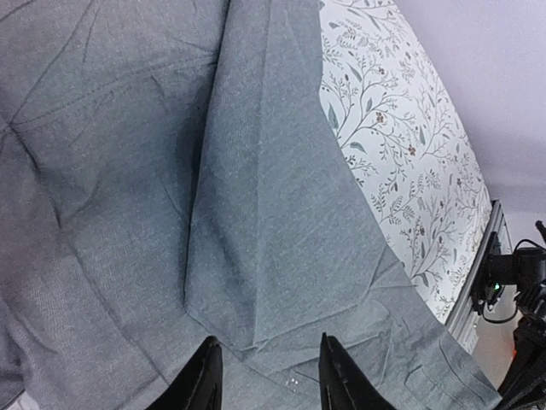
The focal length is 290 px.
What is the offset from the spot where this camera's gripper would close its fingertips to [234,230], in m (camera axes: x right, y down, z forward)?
(-0.026, -0.031, 0.111)

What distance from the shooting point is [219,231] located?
202 mm

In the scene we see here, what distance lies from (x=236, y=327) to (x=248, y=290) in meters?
0.03

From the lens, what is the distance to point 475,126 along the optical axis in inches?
20.95

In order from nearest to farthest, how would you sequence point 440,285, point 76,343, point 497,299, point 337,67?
point 76,343 → point 337,67 → point 440,285 → point 497,299

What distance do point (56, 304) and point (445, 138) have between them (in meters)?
0.58

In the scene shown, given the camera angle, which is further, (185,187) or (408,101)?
(408,101)

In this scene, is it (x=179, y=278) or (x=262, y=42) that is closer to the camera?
(x=262, y=42)

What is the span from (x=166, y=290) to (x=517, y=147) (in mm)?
713

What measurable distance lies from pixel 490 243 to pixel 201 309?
23.24 inches

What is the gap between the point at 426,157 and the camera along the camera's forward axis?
40.2 centimetres

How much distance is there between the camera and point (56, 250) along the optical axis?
16.0 cm

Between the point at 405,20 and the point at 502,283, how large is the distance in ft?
1.87

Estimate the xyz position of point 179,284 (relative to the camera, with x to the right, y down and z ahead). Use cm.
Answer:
(-6.7, 6.1, 20.0)

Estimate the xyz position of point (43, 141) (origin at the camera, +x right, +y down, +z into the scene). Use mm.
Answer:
(-124, -33, 123)

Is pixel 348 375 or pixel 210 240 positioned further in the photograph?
pixel 210 240

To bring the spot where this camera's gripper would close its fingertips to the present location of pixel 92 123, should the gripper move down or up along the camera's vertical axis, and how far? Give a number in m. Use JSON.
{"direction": "up", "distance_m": 0.094}

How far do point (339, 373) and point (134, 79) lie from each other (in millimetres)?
161

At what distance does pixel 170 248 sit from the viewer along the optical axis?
202 millimetres

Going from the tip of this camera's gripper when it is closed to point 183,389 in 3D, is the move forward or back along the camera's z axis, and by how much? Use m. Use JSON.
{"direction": "back", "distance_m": 0.033}

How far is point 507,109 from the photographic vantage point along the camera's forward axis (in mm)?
456

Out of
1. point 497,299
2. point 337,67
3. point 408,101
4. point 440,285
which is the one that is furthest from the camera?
point 497,299

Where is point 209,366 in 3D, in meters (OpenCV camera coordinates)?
(-0.017, 0.047, 0.073)

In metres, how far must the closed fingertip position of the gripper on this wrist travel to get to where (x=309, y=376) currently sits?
0.18

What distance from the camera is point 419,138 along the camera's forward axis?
1.312 feet

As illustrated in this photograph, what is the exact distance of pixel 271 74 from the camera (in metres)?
0.19

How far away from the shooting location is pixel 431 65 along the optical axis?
496 mm
